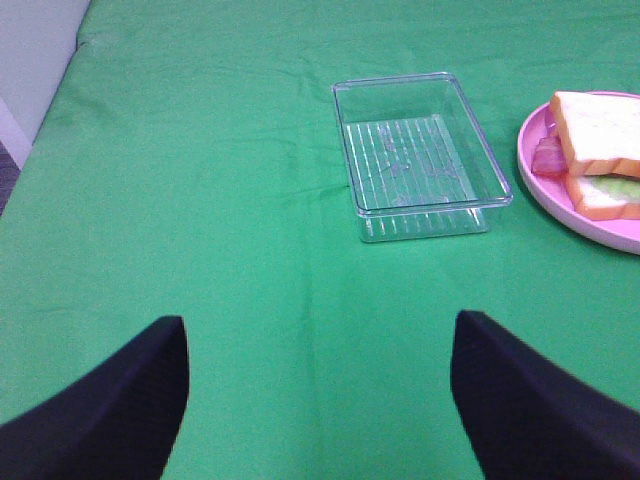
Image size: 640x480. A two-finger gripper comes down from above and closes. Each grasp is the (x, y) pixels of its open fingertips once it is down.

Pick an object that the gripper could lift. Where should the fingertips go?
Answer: [[440, 147], [494, 143]]

